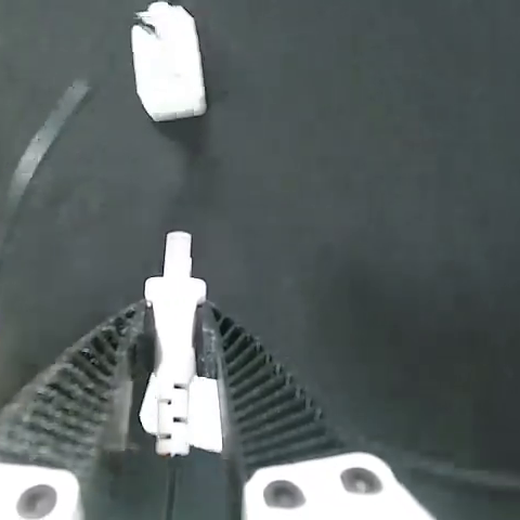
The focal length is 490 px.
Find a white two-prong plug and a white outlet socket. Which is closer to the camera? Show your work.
White two-prong plug: pixel (173, 347), depth ~ 12.2 cm
White outlet socket: pixel (169, 70), depth ~ 22.8 cm
Depths: 12.2 < 22.8
Closer: white two-prong plug
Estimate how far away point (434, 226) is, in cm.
23.1
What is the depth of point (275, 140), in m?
0.242
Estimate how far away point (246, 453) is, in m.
0.083
